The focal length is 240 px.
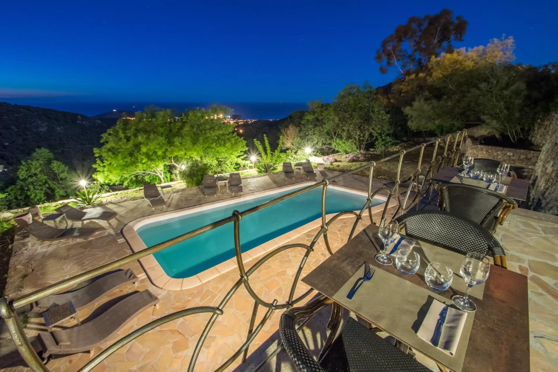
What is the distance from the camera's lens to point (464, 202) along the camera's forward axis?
283cm

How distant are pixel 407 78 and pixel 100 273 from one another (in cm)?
2227

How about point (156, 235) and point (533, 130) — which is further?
point (533, 130)

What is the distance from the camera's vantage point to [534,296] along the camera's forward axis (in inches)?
102

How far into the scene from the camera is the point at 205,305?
11.5 ft

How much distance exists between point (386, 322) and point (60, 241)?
7.13 m

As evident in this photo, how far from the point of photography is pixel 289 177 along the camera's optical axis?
10.6 meters

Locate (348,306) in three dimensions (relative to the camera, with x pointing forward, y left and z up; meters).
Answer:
(1.29, -0.37, -0.65)

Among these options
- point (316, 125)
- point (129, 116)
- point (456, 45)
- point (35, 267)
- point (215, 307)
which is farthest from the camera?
point (456, 45)

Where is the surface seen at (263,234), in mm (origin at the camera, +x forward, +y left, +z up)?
(6898, 452, -1404)

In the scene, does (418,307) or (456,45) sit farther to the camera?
(456,45)

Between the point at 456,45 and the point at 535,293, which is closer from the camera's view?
the point at 535,293

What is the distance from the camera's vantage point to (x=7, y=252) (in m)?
5.28

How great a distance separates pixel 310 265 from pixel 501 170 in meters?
3.17

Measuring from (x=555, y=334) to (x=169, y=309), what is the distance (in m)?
4.25

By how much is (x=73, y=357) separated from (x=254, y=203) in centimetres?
613

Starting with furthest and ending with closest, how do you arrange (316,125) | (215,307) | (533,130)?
(316,125), (533,130), (215,307)

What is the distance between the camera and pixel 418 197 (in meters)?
4.32

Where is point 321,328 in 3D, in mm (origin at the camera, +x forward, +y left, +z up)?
(2426, -428, -1446)

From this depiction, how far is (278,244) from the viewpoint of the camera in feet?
16.1

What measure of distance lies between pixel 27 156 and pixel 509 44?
44.7m

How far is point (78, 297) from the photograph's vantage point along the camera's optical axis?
3322 millimetres

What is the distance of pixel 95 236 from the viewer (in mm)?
5777
